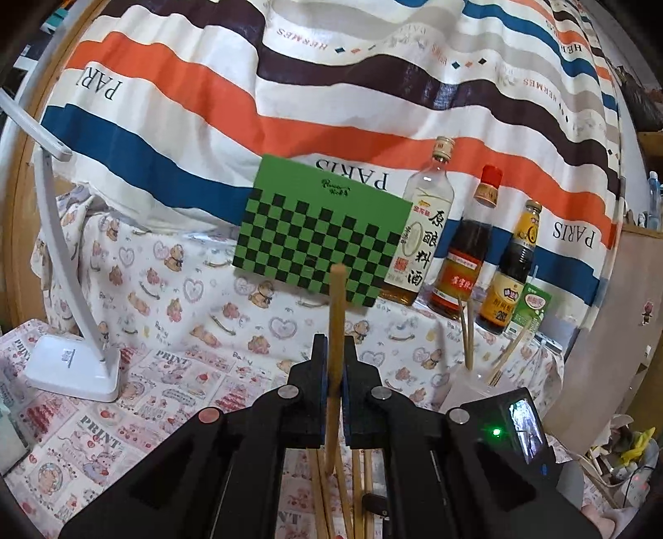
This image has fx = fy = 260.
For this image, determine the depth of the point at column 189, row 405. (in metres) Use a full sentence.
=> In this image, the depth of the point at column 189, row 405 is roughly 0.218 metres.
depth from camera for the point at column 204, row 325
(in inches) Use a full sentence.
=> From the lens, the point at column 204, row 325 is about 12.2 inches away.
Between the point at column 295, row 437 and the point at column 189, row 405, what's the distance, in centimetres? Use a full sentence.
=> A straight line from the point at column 295, row 437 to the point at column 189, row 405 would be 22.7 centimetres long.
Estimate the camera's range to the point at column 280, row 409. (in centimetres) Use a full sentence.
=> From the lens, the point at column 280, row 409 is about 6.9 centimetres away.
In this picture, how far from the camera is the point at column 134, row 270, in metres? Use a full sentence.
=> The camera is separated from the point at column 134, row 270 by 0.288 metres.
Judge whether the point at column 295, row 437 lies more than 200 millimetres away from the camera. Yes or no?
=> No
